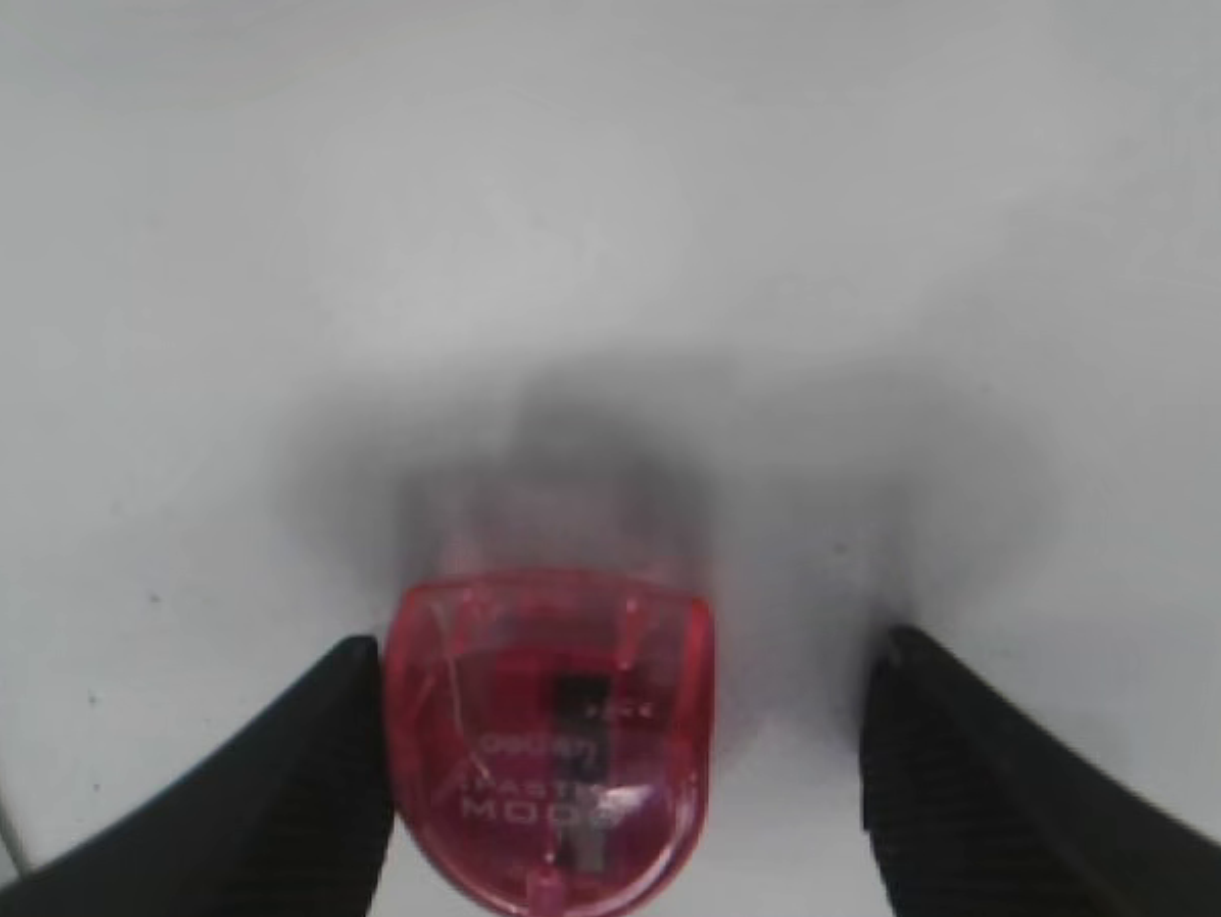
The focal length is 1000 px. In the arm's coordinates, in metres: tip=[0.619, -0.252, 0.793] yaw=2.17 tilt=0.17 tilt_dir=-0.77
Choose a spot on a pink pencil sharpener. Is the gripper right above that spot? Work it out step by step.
Pink pencil sharpener: at (550, 746)
Spot straight below the gripper: (621, 662)
Offset right in the picture ≈ -0.005 m
Offset up in the picture ≈ 0.001 m
Picture right, in the arm's axes = (cos(yaw), sin(yaw)) = (cos(2.17), sin(2.17)) = (-0.564, 0.826)
Picture up, in the arm's axes = (-sin(yaw), cos(yaw)) = (-0.826, -0.564)
Move = offset right × picture right + offset up × picture up = -0.005 × (-0.564, 0.826) + 0.001 × (-0.826, -0.564) = (0.002, -0.005) m
Goal = tip + move = (0.619, -0.252) + (0.002, -0.005) = (0.621, -0.257) m
Length of the move = √(0.002² + (-0.005)²) = 0.005 m
Lined up (within 0.02 m)? 0.005 < 0.02, so yes
